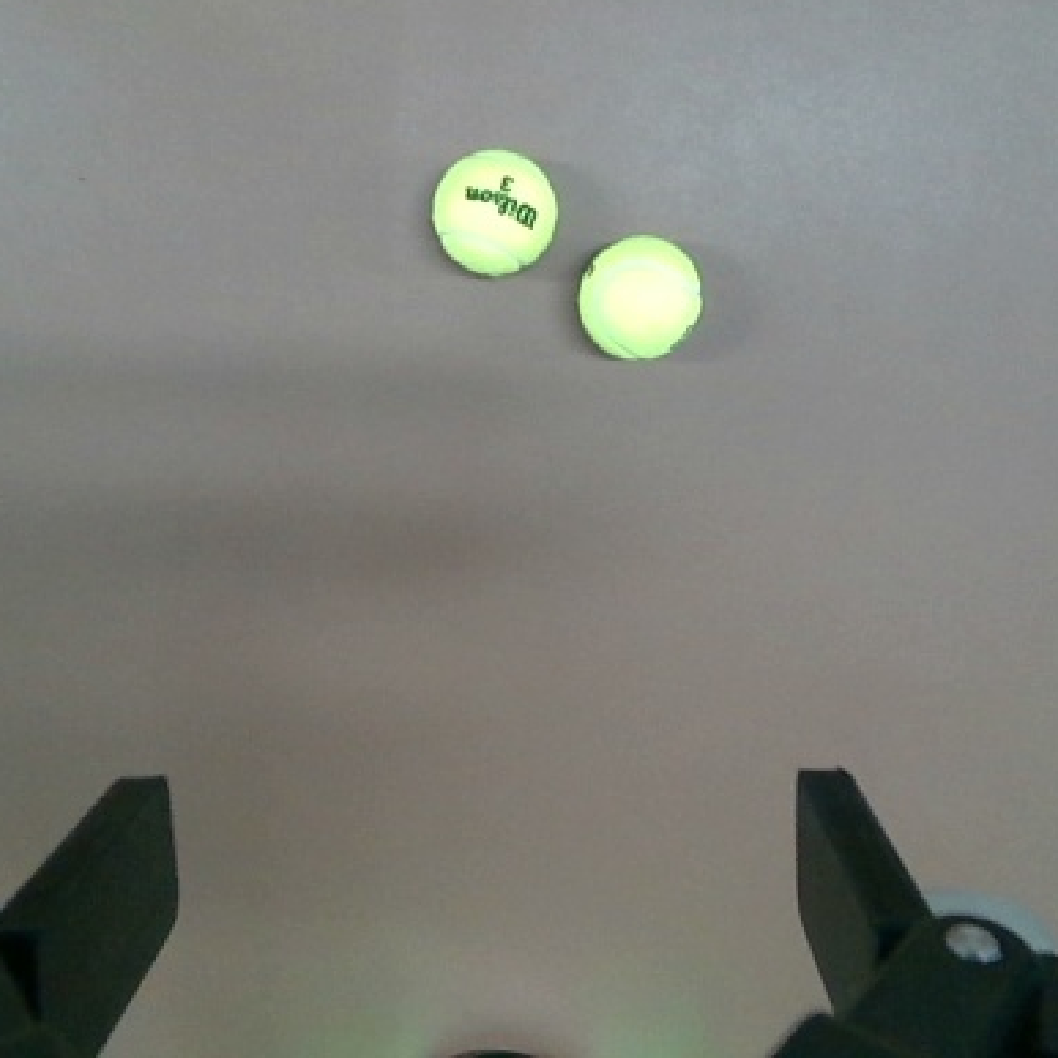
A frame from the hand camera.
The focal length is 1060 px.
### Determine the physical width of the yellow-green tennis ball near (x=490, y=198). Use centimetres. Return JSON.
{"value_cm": 6.6}

